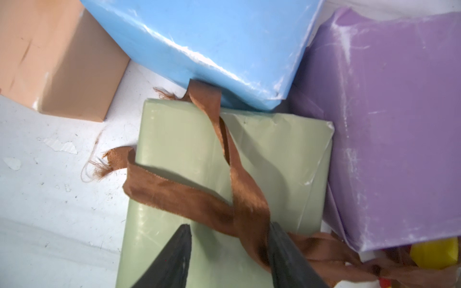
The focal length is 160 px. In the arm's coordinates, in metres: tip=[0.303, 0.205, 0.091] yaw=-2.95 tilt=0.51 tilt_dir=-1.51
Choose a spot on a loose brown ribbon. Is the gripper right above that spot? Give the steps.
Loose brown ribbon: pixel (174, 191)
Spot straight below the gripper: (228, 229)
Gap right in the picture ≈ -0.033 m
Gap up in the picture ≈ 0.021 m
Picture right, in the arm's axes = (cos(yaw), sin(yaw)) = (cos(-2.95), sin(-2.95)) = (-0.982, -0.190)
Picture up, in the arm's axes = (-sin(yaw), cos(yaw)) = (0.190, -0.982)
Move = gap right · picture right + gap up · picture up = -0.033 · (-0.982, -0.190) + 0.021 · (0.190, -0.982) = (0.036, -0.014) m
New position = tip + move = (0.303, 0.205) + (0.036, -0.014) = (0.339, 0.191) m
Length of the move = √(0.036² + (-0.014)²) = 0.039 m
Lined up (within 0.02 m)? 0.039 ≥ 0.02, so no
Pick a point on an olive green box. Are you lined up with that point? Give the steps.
Olive green box: pixel (174, 139)
Spot straight below the gripper: (228, 229)
Gap right in the picture ≈ -0.034 m
Gap up in the picture ≈ 0.051 m
Picture right, in the arm's axes = (cos(yaw), sin(yaw)) = (cos(-2.95), sin(-2.95)) = (-0.982, -0.190)
Picture up, in the arm's axes = (-sin(yaw), cos(yaw)) = (0.190, -0.982)
Move = gap right · picture right + gap up · picture up = -0.034 · (-0.982, -0.190) + 0.051 · (0.190, -0.982) = (0.043, -0.044) m
New position = tip + move = (0.303, 0.205) + (0.043, -0.044) = (0.346, 0.161) m
Length of the move = √(0.043² + (-0.044)²) = 0.062 m
Lined up (within 0.02 m)? 0.062 ≥ 0.02, so no
